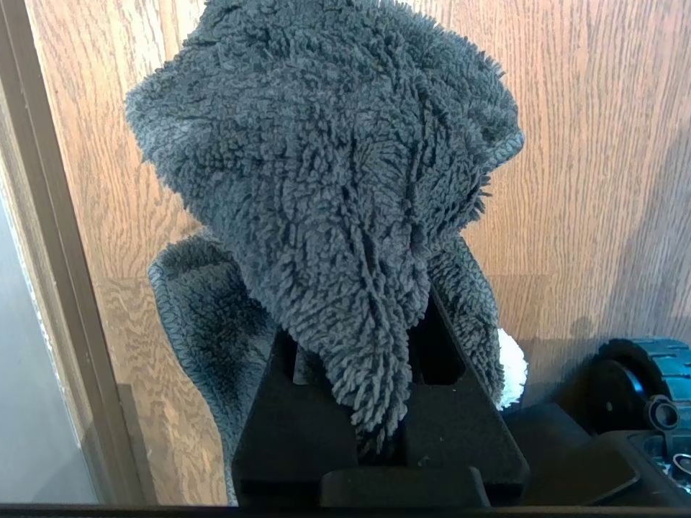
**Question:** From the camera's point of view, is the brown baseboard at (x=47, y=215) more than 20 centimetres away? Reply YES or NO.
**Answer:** YES.

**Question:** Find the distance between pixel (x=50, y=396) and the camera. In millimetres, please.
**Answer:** 452 millimetres.

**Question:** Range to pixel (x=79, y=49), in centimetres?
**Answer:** 41.1 centimetres.

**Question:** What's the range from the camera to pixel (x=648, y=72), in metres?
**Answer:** 0.449 metres.

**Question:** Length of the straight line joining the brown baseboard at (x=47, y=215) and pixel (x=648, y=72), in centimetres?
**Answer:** 57.0 centimetres.

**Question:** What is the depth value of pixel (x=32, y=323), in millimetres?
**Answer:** 425 millimetres.

